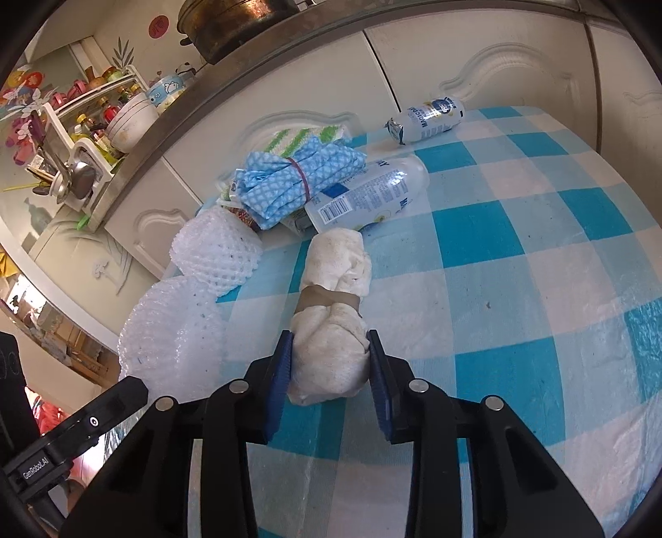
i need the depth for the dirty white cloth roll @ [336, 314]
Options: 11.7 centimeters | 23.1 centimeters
11.7 centimeters
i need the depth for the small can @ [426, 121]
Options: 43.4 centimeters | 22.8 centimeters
22.8 centimeters
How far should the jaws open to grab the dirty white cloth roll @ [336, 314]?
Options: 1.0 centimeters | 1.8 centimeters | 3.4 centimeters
3.4 centimeters
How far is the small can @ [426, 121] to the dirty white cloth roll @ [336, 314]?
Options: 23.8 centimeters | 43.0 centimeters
23.8 centimeters
